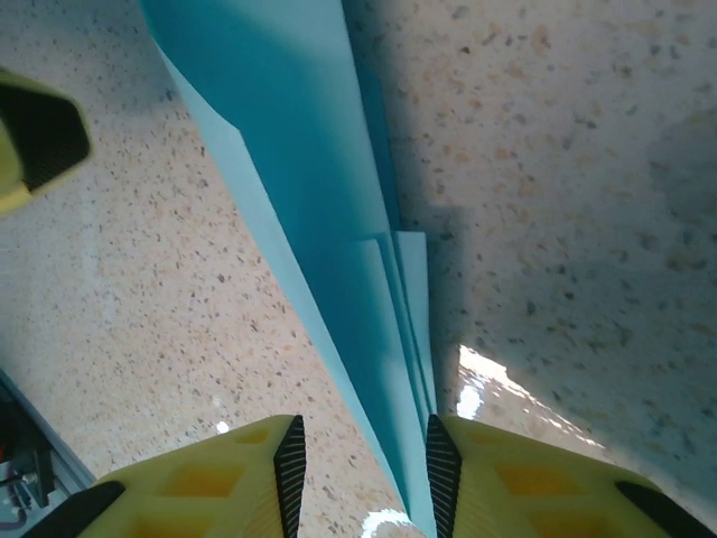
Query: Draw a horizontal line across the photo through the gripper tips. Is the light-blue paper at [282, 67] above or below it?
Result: The light-blue paper at [282, 67] appears above the gripper tips in the photo.
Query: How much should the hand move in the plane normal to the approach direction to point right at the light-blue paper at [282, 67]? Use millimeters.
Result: Move 22 mm to the left and 70 mm up.
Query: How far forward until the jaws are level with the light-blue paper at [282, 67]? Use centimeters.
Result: 5.8 cm from the fingertips.
